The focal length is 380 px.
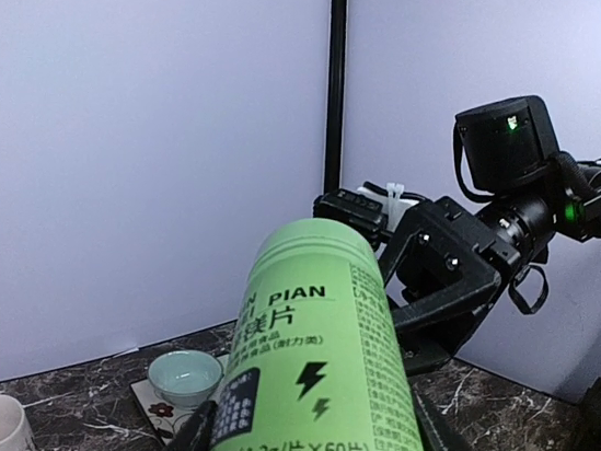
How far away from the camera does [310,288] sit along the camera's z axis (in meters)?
0.095

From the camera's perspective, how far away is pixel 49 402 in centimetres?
48.8

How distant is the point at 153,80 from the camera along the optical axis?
0.639m

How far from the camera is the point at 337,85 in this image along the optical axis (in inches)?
36.27

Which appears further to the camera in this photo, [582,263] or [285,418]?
[582,263]

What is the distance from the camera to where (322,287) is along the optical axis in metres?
0.095

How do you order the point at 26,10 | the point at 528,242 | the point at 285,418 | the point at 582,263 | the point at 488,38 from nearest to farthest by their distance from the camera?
1. the point at 285,418
2. the point at 528,242
3. the point at 26,10
4. the point at 582,263
5. the point at 488,38

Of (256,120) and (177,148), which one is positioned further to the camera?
(256,120)

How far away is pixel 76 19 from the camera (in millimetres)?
508

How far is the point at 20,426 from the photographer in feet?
0.929

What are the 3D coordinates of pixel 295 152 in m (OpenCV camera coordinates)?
(-0.014, -0.177, 0.905)

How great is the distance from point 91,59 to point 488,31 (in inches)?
29.42

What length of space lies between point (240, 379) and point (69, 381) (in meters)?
0.675

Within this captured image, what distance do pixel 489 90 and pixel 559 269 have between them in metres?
0.369

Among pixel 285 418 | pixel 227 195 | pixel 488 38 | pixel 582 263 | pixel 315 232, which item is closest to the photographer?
pixel 285 418

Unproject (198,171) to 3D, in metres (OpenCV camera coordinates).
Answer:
(-0.209, -0.111, 0.748)

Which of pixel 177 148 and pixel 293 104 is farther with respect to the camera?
pixel 293 104

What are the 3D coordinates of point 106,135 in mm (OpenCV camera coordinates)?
(-351, -161, 605)

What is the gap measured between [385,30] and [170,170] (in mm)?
588

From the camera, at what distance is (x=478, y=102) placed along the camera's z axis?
65.6cm

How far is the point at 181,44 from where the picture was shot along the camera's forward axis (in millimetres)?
654

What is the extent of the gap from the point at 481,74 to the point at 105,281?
0.836 metres

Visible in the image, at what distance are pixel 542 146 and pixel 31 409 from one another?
0.753 m
